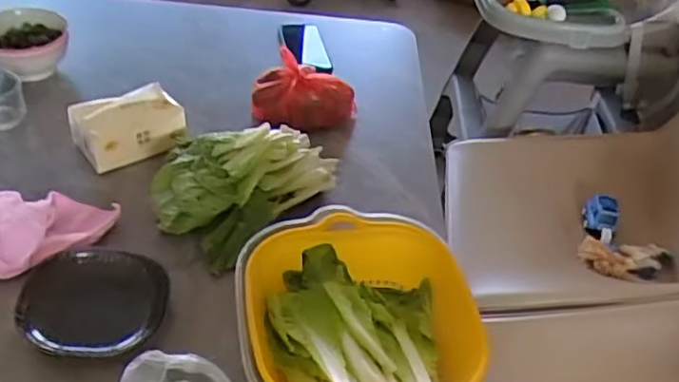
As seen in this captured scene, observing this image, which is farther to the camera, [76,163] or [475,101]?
[475,101]

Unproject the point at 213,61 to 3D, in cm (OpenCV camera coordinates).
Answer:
(-21.4, -22.0, 109.5)

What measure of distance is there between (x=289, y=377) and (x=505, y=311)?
58.8 centimetres

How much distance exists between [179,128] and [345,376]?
450 mm

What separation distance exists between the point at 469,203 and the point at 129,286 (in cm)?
96.7

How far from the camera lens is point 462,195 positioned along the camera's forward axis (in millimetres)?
1509

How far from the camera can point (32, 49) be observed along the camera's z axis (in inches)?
37.96

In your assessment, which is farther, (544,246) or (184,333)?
(544,246)

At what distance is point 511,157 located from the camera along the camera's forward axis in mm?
1469

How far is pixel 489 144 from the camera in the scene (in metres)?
1.479

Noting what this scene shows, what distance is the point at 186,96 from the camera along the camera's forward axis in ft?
3.386

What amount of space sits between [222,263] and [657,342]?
29.29 inches

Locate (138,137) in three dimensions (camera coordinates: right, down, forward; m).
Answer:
(-0.267, -0.071, 0.859)

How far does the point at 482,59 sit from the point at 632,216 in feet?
2.308

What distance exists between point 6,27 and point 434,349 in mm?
792

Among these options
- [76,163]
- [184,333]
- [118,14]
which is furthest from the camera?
[118,14]

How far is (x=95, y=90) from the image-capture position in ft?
3.387

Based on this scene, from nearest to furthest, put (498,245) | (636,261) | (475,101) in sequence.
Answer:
(636,261)
(498,245)
(475,101)

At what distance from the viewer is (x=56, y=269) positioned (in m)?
0.705

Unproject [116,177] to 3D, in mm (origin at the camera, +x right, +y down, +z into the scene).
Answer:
(-292, -18, 846)

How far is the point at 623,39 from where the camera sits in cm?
146.5

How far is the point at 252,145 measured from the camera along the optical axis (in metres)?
0.795

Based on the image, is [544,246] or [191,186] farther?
[544,246]
